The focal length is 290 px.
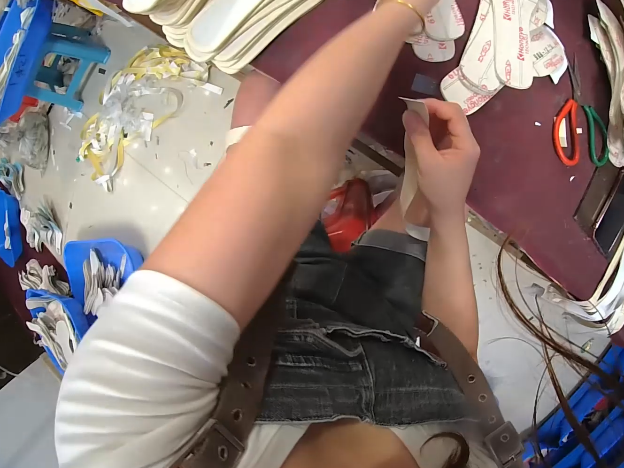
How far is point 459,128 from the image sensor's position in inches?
8.89

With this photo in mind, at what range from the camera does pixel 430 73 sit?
301 millimetres

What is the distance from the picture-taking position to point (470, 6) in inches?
10.00

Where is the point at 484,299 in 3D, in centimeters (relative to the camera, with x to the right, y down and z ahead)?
(73.7, 30.0, 107.1)

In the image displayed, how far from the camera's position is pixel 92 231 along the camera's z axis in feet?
3.94

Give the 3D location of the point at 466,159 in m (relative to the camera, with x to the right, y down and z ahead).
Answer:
(0.143, -0.068, 0.235)

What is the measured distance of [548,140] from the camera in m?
0.29

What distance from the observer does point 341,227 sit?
1.804ft

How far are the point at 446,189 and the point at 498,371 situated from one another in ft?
4.71

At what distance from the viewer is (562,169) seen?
298mm

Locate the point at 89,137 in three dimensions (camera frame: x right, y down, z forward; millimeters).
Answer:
(-1100, -427, 1030)

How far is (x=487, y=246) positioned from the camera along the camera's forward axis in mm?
1032

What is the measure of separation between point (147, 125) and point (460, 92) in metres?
1.21

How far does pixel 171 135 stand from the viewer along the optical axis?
105.7 centimetres

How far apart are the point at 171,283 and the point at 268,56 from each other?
0.33 metres
